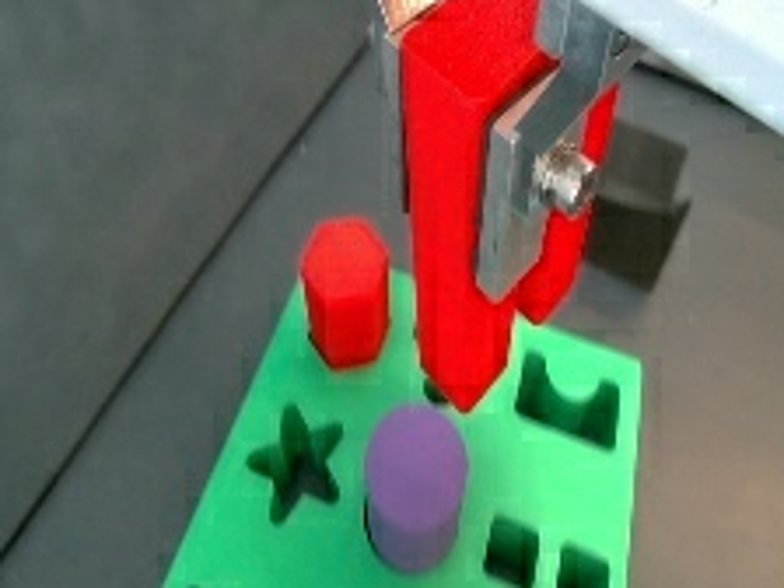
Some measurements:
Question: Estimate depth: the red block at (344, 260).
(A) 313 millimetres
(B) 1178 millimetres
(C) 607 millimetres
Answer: (A)

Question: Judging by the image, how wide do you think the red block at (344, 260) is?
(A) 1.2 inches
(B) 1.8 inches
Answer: (B)

